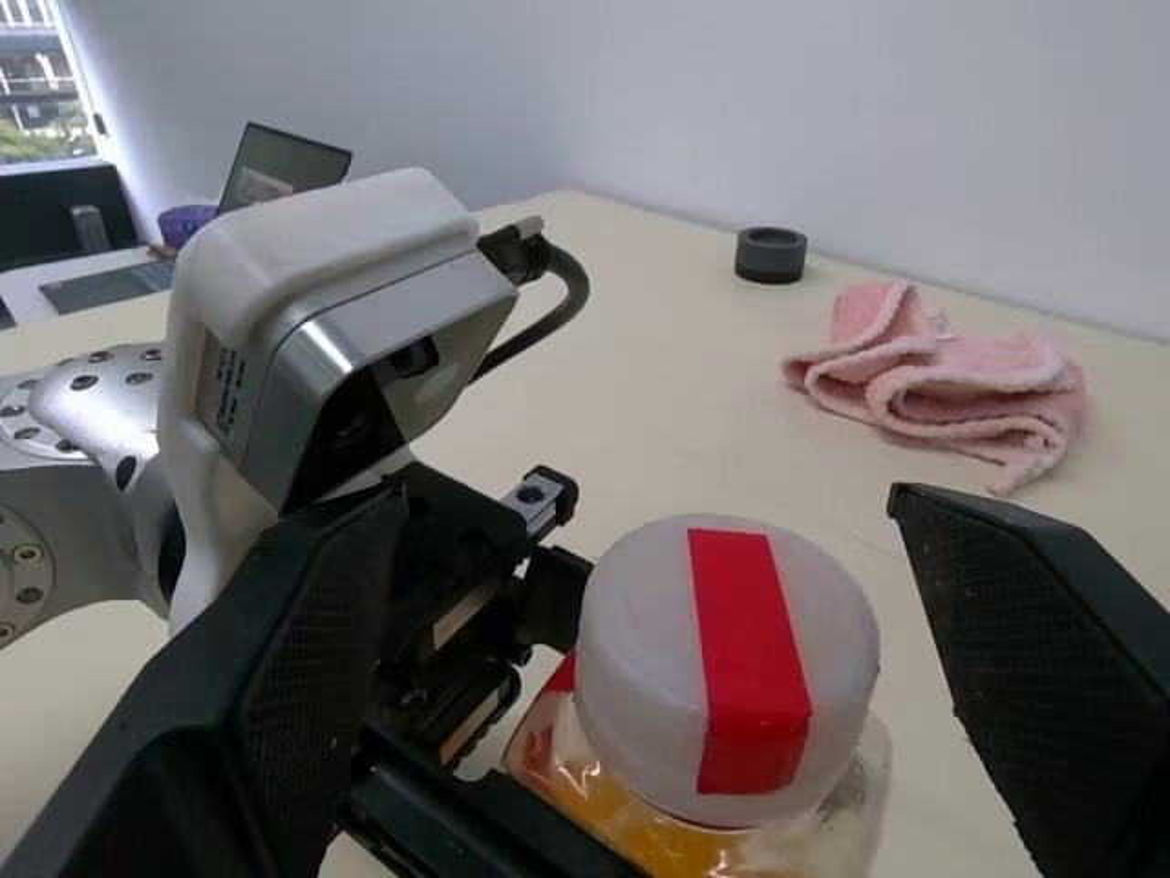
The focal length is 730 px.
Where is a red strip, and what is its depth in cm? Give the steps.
Pixel: (757, 690)
Edge pixels: (746, 533), (755, 792)
Apparent size = √((755 - 746)² + (792 - 533)²) = 259 px
Physical size ≈ 3.2 cm
Depth = focal length × physical size / apparent size = 730 × 3.2 / 259 = 9.0 cm
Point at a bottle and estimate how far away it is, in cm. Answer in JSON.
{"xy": [704, 732], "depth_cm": 8.4}
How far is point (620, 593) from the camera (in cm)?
9.8
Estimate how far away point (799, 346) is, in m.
0.546
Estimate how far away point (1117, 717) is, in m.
0.061
